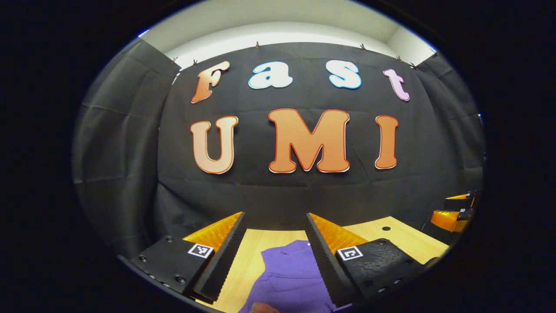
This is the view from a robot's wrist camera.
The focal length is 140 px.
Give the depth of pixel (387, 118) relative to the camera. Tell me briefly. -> It's roughly 50.6 centimetres from the lens.
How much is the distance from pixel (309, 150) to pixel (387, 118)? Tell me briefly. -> Just about 45.2 centimetres.
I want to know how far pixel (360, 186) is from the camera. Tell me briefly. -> It's 60.4 centimetres away.
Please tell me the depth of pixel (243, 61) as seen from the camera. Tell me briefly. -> The camera is 61.2 centimetres from pixel (243, 61).
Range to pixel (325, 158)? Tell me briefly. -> 60.0 centimetres, roughly.
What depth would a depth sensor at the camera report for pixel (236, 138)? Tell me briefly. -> It's roughly 64.4 centimetres from the lens.
